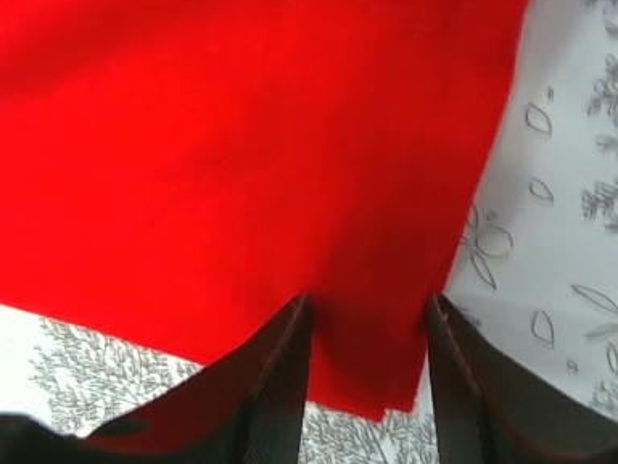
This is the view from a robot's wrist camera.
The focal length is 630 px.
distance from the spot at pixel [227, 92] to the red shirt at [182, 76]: 0.4 in.
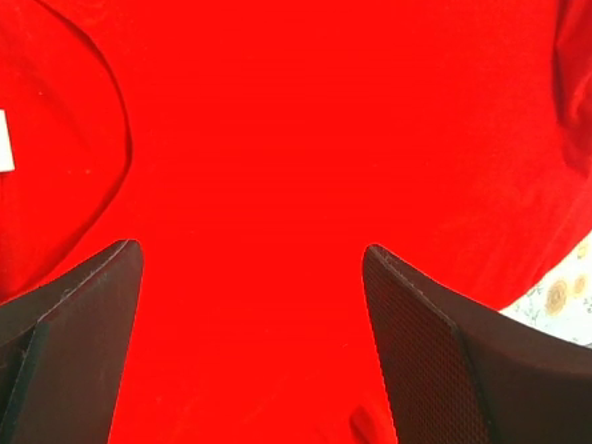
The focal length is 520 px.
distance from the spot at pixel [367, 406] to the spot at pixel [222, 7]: 11.1 in.
